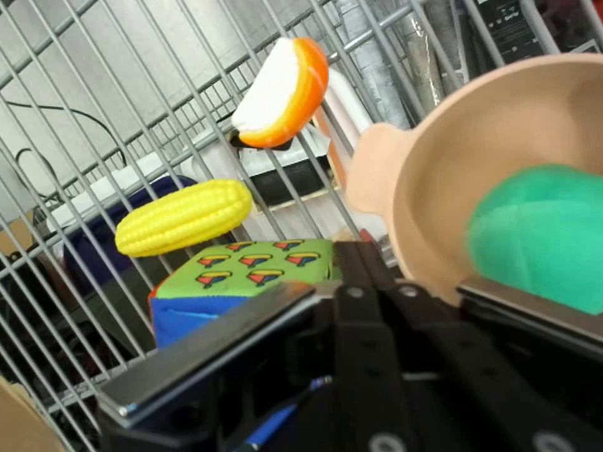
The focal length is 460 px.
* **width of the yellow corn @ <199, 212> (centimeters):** 3
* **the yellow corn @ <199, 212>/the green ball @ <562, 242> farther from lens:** yellow corn
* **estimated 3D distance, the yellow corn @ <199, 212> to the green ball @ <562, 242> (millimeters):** 166
